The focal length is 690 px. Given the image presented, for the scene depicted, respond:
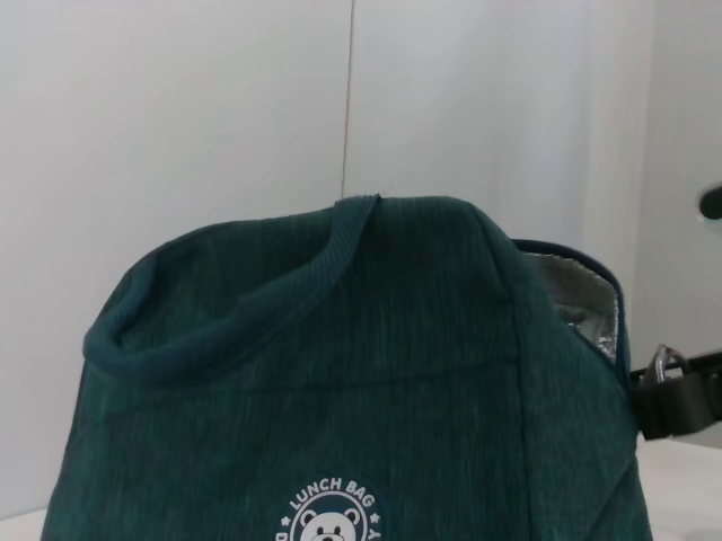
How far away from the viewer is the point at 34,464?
46.1cm

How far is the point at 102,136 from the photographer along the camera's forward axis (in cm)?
48.3

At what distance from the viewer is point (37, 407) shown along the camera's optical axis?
0.459 m

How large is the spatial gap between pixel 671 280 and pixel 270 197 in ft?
3.900

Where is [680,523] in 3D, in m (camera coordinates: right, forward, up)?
(0.259, 0.548, -0.198)

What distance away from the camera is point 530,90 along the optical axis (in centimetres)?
103.1

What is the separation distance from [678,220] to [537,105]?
64.1 cm

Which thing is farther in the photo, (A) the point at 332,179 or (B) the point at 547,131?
(B) the point at 547,131

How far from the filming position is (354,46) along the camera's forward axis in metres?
0.693

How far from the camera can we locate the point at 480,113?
0.907m

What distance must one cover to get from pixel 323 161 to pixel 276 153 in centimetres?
6.3

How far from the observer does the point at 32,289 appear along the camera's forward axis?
0.452 metres

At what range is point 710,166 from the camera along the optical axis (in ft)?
4.839

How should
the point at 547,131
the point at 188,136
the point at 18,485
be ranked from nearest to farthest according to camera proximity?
the point at 18,485
the point at 188,136
the point at 547,131

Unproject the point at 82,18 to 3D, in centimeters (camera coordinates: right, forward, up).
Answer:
(-18.2, 46.7, 17.2)

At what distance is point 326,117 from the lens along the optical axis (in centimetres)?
66.4

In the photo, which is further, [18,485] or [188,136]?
[188,136]

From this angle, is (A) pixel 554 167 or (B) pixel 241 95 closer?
(B) pixel 241 95

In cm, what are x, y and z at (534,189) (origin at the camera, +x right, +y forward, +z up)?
(27.9, 106.5, 13.0)

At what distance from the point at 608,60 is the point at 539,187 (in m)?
0.392

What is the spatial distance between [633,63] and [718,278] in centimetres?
48.4

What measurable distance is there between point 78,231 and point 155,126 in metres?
0.099

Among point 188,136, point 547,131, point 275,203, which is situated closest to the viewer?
point 188,136
